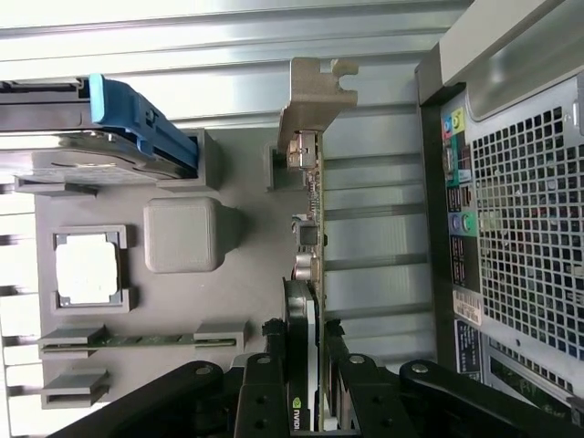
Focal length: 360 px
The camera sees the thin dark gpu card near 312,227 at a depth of 6.1 in.
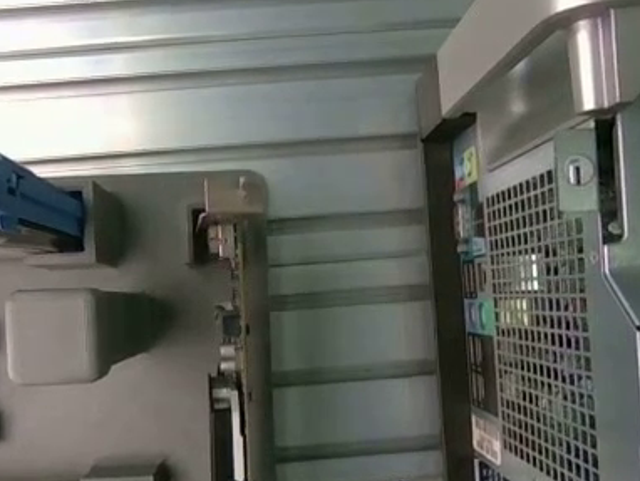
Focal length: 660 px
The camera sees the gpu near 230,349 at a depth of 10.3 in.
